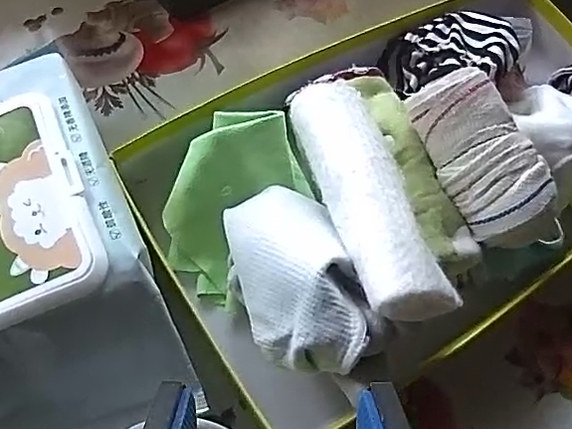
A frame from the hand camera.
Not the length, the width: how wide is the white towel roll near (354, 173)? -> Approximately 0.030 m.
